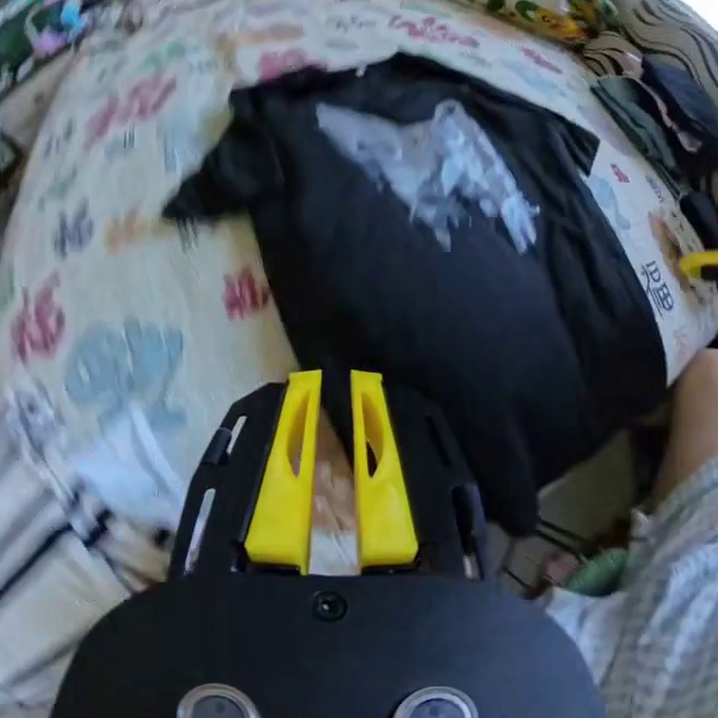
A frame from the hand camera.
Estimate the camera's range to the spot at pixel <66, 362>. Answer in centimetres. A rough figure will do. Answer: 30 centimetres
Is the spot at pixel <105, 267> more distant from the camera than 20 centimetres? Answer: Yep
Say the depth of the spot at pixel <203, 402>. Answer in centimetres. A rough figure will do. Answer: 31 centimetres
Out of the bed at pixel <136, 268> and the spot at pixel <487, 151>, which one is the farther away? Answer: The spot at pixel <487, 151>
